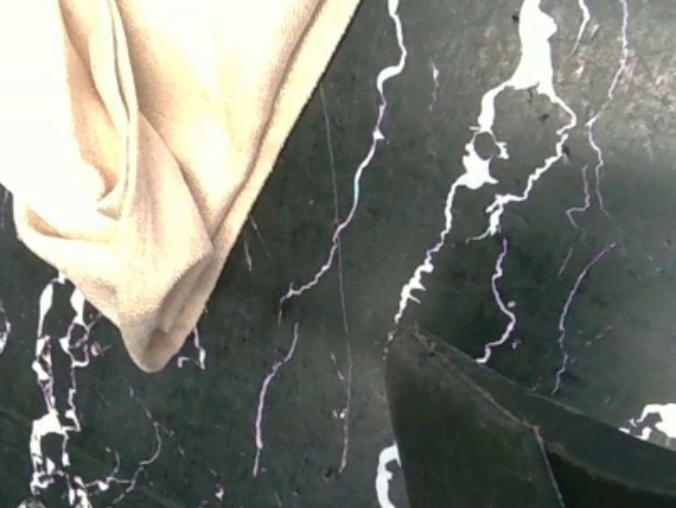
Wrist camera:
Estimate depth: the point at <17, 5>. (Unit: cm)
23.0 cm

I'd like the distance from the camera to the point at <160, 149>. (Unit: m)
0.207 m

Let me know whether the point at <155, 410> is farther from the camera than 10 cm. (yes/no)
yes

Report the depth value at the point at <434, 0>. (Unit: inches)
8.1 in

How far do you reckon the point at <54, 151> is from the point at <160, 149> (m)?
0.042 m

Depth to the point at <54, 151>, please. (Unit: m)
0.223 m

